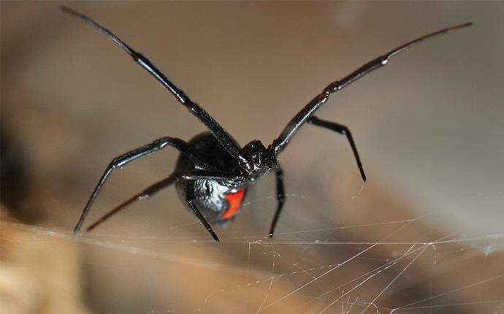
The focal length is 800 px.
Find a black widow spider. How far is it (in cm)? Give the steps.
Location: (219, 152)
Opposite edges: (93, 190), (470, 24)
Size in the image = √((470 − 93)² + (190 − 24)²) = 412 px
Real size ≈ 3.4 cm
Depth = focal length × real size / size in the image = 800 × 3.4 / 412 = 6.6 cm
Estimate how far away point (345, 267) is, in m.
0.067
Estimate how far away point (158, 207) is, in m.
0.090
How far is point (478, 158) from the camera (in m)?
0.086
